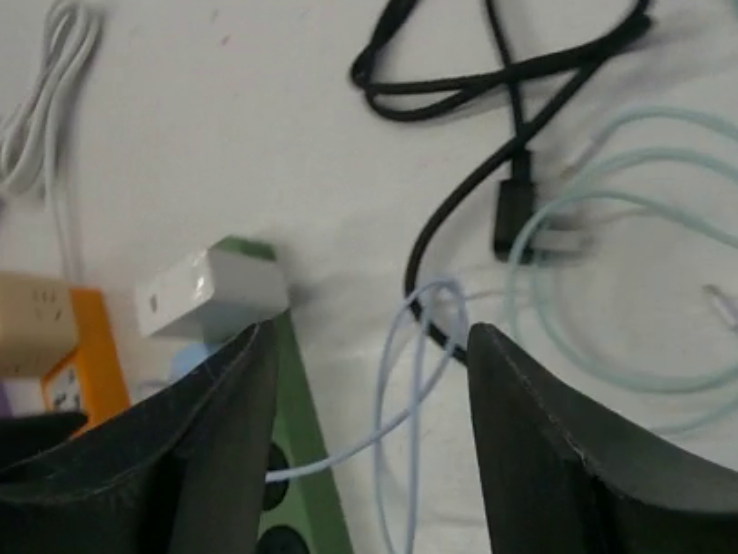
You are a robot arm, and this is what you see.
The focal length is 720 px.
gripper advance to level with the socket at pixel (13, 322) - 16.7 cm.
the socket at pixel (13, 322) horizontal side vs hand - Left.
